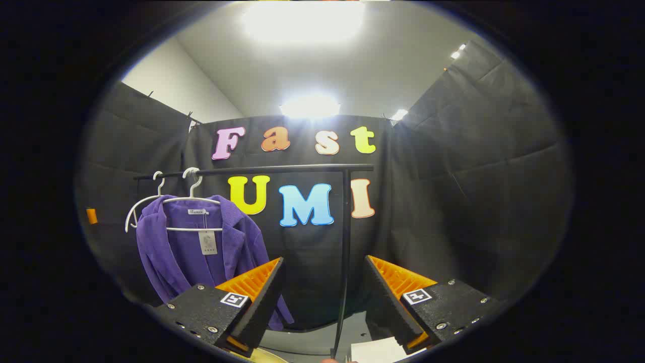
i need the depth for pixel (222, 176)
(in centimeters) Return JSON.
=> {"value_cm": 105.8}
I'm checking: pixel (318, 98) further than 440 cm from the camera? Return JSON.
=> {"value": false}
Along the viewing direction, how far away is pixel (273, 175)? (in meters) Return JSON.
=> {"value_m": 1.098}
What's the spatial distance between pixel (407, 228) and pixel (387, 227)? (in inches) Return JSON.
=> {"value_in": 6.4}
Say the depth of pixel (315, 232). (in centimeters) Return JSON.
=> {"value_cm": 98.8}
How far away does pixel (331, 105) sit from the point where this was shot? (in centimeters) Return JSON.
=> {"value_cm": 272.4}
